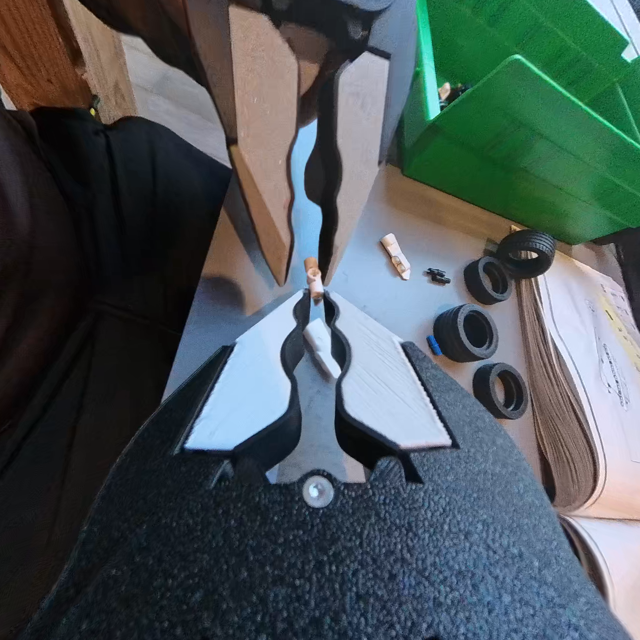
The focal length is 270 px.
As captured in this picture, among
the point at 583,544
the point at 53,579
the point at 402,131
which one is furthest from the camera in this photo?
the point at 402,131

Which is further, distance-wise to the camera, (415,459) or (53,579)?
(53,579)

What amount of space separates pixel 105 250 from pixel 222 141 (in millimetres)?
999

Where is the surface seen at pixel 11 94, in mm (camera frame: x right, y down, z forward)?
(-665, -486, 578)

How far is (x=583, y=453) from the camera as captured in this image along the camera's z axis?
0.192 meters

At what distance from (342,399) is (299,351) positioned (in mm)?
35

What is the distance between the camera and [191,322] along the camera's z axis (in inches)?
5.75

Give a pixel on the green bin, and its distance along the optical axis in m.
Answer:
[519, 145], 0.208 m

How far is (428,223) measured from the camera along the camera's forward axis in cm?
24.5

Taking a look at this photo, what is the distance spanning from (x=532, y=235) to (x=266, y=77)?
245 mm

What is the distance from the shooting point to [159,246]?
24.5 cm

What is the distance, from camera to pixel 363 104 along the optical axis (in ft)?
0.385

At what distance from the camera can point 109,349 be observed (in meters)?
0.208

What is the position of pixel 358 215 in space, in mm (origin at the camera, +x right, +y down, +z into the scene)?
(19, -52, 134)

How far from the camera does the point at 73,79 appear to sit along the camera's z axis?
54.4 cm

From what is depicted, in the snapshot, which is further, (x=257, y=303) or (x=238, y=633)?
(x=257, y=303)

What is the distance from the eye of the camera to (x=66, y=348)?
0.643 ft

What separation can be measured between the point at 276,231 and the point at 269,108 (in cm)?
4.6
